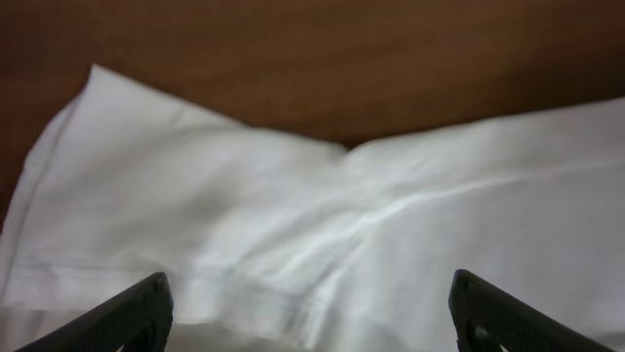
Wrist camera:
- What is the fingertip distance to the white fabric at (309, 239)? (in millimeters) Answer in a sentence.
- It measures 107 millimeters.
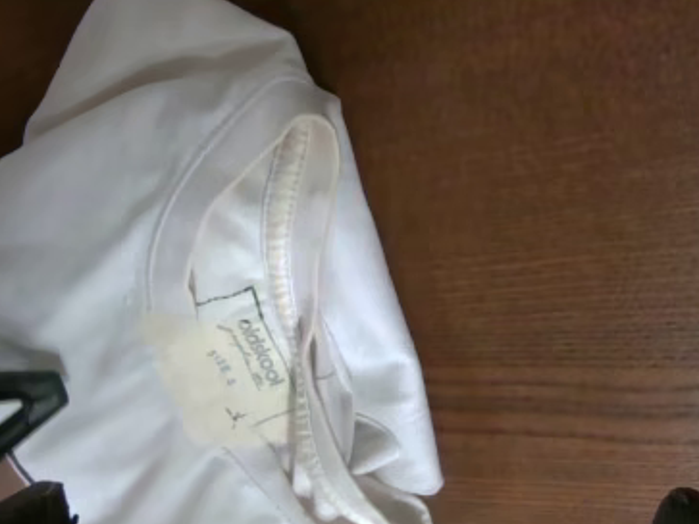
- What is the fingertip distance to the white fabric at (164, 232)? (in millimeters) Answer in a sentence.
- It measures 149 millimeters.
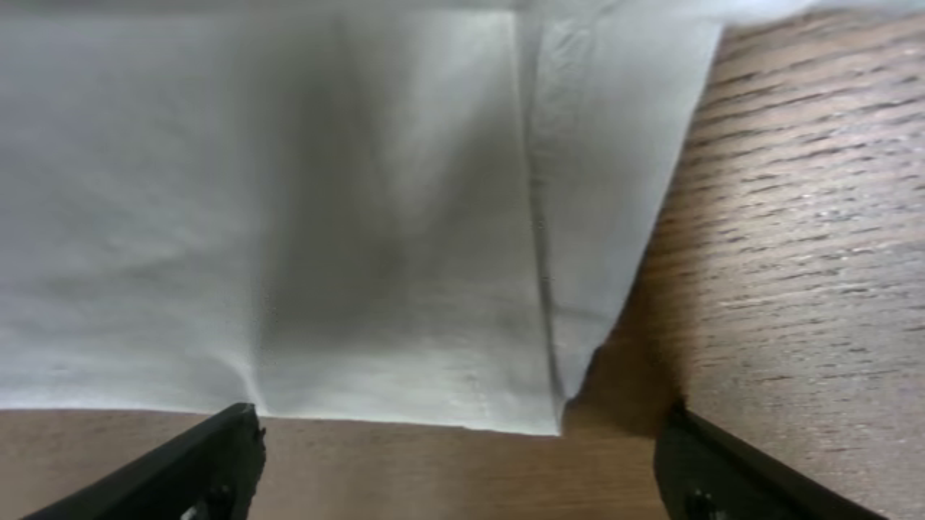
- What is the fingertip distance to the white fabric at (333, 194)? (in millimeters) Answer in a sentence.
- It measures 54 millimeters.
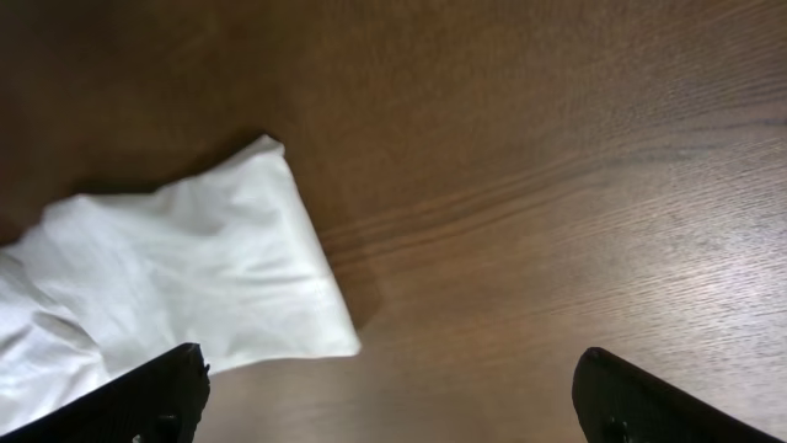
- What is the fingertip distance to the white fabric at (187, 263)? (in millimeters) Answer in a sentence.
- It measures 272 millimeters.
